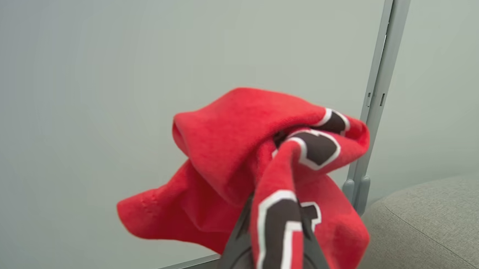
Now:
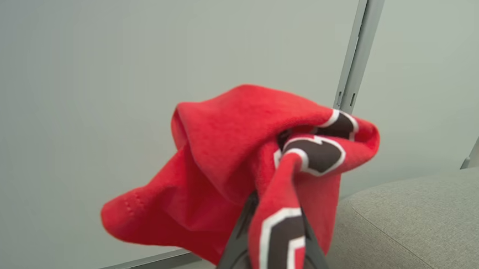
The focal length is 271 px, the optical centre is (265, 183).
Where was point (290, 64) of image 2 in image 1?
[318, 69]
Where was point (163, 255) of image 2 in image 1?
[201, 259]
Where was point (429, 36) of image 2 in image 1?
[460, 30]
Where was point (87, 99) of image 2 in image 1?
[130, 114]
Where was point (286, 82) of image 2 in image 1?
[315, 86]
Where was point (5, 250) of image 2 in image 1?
[59, 256]
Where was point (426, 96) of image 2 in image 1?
[460, 92]
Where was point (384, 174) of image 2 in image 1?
[419, 174]
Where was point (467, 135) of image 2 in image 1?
out of view
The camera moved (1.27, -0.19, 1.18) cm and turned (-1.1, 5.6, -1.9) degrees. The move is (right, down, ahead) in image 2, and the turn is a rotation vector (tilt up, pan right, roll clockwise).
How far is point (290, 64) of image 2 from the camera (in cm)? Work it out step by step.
In image 1: (318, 69)
Lens distortion: small
Without the rotation = (318, 69) rotated by (1.1, -5.6, 1.9) degrees = (295, 66)
Disparity in x = 295 - 290 = 5 px, too small to triangulate
Depth by eye ≈ 61.3 cm
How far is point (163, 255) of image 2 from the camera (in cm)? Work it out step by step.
In image 1: (201, 259)
Lens distortion: small
Without the rotation = (201, 259) rotated by (1.1, -5.6, 1.9) degrees = (170, 253)
Disparity in x = 170 - 163 = 7 px, too small to triangulate
Depth by eye ≈ 67.5 cm
